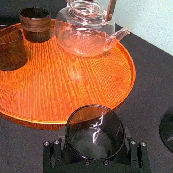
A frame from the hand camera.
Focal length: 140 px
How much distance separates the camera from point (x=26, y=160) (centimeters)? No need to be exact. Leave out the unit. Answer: 18
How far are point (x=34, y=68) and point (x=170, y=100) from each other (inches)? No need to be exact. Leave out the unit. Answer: 11
